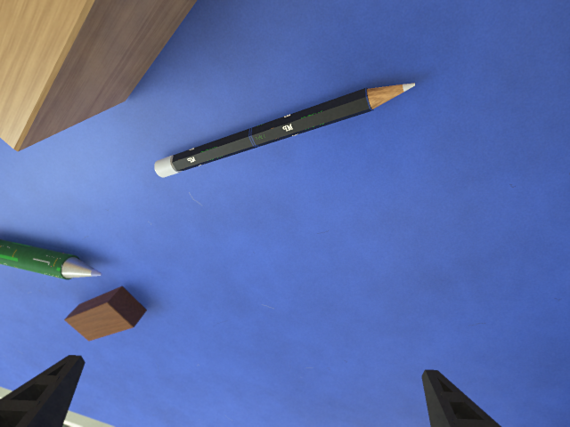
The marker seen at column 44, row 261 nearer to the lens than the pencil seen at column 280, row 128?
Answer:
No
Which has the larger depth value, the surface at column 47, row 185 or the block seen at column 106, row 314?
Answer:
The block seen at column 106, row 314
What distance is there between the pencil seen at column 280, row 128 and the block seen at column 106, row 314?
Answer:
Approximately 0.214 m
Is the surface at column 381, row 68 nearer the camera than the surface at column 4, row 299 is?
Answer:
Yes
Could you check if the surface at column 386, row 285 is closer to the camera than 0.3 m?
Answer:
Yes
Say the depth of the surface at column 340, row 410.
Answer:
Approximately 0.293 m
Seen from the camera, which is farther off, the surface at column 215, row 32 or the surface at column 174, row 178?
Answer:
The surface at column 174, row 178
